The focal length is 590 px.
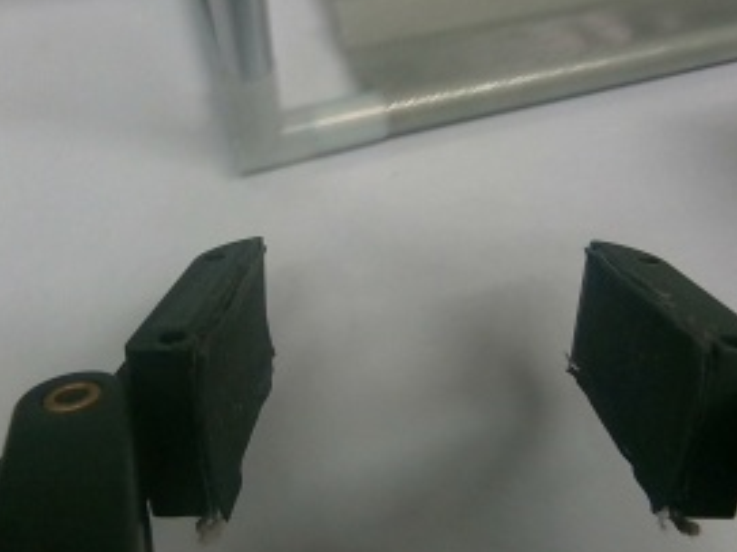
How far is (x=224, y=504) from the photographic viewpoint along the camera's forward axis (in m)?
0.073

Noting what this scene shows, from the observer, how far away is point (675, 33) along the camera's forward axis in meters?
0.160

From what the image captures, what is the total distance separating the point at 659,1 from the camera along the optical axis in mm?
167

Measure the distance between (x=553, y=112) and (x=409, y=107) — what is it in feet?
0.126

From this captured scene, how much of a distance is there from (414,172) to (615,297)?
6.6 centimetres

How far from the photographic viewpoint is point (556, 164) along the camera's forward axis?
14.2 cm

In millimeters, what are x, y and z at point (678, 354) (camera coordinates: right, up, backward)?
(38, -10, -71)

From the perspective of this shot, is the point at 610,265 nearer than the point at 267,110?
Yes

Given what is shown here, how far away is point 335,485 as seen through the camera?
0.344ft

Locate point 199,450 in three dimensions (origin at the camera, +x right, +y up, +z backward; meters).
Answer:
(-0.020, -0.020, -0.069)

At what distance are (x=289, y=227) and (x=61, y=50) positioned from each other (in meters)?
0.084

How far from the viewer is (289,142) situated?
0.442 feet

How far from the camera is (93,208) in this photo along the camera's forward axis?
131mm

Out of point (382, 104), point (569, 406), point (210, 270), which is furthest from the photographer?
point (382, 104)

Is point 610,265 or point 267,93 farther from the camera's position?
point 267,93

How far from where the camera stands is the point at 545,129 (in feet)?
0.483

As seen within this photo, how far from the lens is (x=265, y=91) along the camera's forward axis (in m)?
0.123

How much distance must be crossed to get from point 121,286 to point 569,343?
9.2 centimetres

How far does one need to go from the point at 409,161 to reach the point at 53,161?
0.083 m

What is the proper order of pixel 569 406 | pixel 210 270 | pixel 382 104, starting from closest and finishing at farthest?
1. pixel 210 270
2. pixel 569 406
3. pixel 382 104

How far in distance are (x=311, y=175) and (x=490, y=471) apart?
0.247 ft

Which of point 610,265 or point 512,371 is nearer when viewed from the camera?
point 610,265

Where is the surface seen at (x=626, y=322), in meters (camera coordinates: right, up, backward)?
(0.036, -0.006, -0.082)
